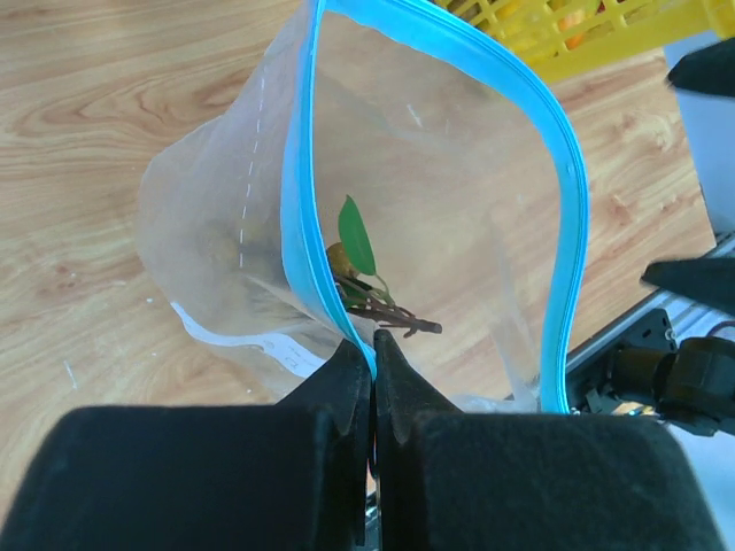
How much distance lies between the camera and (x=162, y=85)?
1.078 ft

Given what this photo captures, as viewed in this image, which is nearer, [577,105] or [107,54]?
[107,54]

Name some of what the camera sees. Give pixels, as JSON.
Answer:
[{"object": "teal-blue zipper", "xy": [563, 195]}]

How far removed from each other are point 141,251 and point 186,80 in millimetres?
133

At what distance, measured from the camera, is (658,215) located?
1.820ft

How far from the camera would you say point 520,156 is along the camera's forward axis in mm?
465

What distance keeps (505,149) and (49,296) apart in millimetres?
414

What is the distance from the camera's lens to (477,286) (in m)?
0.44

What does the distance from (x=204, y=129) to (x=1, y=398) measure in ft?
0.76

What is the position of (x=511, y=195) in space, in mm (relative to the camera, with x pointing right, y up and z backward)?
(141, 86, -461)

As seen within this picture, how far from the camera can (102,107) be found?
0.31 meters

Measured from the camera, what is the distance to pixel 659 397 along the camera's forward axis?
0.44 metres

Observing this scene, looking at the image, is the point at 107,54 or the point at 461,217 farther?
the point at 461,217

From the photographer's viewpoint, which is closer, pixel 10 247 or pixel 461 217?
pixel 10 247

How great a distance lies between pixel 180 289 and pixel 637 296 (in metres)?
0.51

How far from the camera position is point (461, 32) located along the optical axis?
133mm

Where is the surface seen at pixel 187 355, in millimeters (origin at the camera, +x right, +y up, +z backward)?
(-142, -57, -338)

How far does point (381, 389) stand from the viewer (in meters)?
0.09
